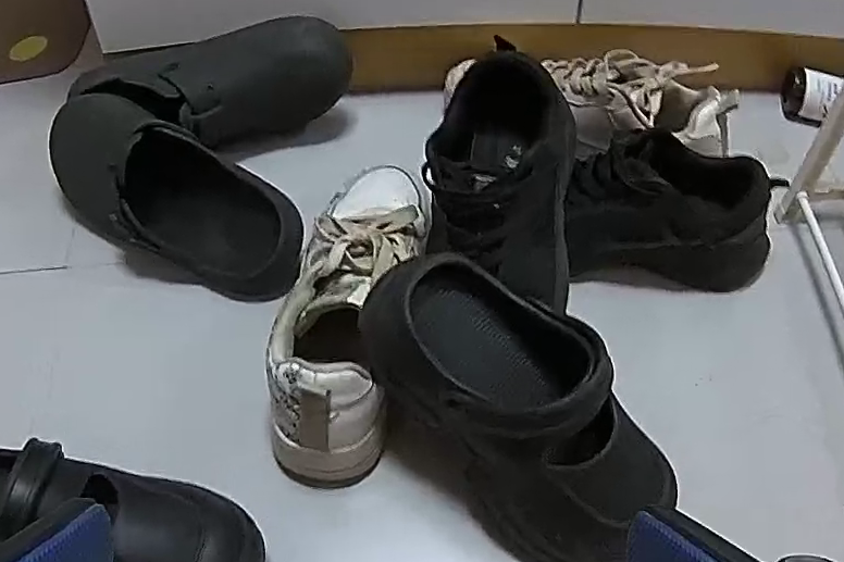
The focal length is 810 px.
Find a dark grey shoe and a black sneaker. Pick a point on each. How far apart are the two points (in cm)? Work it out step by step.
Dark grey shoe: pixel (261, 80), depth ≈ 72.7 cm
Black sneaker: pixel (484, 153), depth ≈ 64.3 cm
Offset across the image ≈ 21.4 cm
Depth offset = 72.7 - 64.3 = 8.4 cm
Distance = sqrt(offset across the image^2 + depth offset^2) = sqrt(21.4^2 + 8.4^2) = 23.0 cm
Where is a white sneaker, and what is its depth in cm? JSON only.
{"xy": [327, 404], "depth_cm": 52.8}
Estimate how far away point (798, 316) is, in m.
0.67
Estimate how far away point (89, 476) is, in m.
0.50
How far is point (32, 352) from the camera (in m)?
0.67
